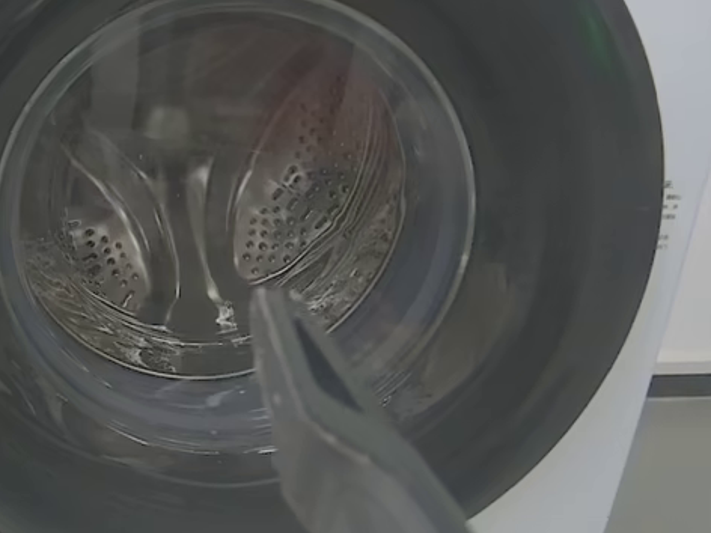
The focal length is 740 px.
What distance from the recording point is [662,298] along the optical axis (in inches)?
22.59

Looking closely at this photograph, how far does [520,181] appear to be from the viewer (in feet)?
1.611

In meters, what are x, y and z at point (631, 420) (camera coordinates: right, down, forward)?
(0.190, 0.111, 0.609)

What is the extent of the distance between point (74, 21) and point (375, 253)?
0.268 meters

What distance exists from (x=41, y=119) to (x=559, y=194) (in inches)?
12.34

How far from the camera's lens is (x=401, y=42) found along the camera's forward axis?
17.78 inches

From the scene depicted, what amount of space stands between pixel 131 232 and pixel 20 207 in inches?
3.24

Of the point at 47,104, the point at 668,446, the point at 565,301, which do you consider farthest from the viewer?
the point at 668,446

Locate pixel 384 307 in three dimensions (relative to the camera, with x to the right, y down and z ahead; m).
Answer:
(0.019, 0.030, 0.567)

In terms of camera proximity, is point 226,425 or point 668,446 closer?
point 226,425

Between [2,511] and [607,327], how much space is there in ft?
1.326

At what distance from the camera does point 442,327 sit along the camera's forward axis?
532 millimetres

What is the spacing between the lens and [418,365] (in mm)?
538

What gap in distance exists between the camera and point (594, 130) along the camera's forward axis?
0.476 meters

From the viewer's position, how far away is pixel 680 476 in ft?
3.957

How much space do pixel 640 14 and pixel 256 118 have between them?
9.03 inches

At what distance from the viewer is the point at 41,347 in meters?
0.474

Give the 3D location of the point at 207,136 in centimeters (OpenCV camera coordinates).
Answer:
(-9.5, -8.6, 48.1)

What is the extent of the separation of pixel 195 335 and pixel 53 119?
0.192m

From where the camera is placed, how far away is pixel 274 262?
1.777 ft

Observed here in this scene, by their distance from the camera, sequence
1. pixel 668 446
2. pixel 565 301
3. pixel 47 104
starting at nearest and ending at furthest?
1. pixel 47 104
2. pixel 565 301
3. pixel 668 446

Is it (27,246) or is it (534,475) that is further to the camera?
(534,475)
